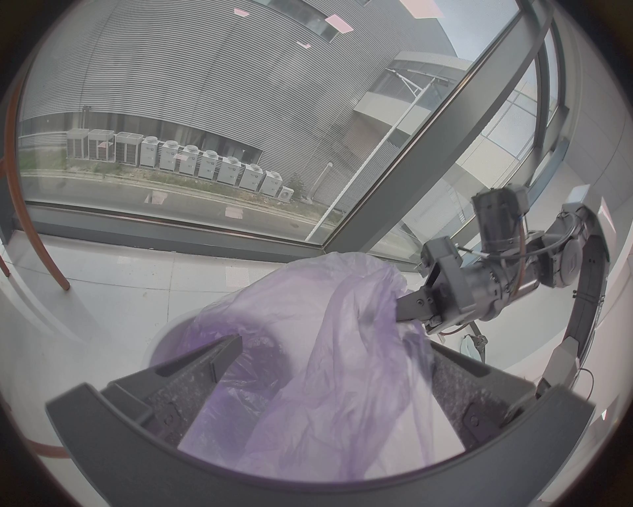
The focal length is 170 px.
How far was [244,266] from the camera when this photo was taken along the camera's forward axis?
0.587 m

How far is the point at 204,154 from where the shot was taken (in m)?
0.360

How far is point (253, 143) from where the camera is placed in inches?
15.32

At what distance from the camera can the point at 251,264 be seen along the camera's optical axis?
0.607 m

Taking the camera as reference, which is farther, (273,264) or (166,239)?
(273,264)

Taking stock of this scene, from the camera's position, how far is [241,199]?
50.0 cm

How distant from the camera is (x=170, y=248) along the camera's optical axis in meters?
0.434

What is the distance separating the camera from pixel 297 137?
420mm

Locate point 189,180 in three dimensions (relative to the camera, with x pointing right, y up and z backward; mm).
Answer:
(-352, 204, -388)

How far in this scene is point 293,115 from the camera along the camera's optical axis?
369 mm

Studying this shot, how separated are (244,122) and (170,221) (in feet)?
1.246

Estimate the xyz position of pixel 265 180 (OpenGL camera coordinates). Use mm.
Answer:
(-152, 221, -487)

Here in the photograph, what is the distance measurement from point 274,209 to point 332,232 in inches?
12.53

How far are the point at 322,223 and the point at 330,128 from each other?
0.371 metres

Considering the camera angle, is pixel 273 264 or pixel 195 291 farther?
pixel 273 264

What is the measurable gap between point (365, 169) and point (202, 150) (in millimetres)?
529

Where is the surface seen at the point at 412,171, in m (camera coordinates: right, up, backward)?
(0.349, 0.294, -0.534)

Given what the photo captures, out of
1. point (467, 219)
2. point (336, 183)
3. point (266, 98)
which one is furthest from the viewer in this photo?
point (467, 219)

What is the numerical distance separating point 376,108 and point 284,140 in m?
0.301

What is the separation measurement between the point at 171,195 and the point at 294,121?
0.407 metres

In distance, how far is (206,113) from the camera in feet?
0.941

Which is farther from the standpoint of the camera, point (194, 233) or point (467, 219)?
point (467, 219)

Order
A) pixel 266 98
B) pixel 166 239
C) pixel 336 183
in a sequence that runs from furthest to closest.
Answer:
pixel 336 183
pixel 166 239
pixel 266 98
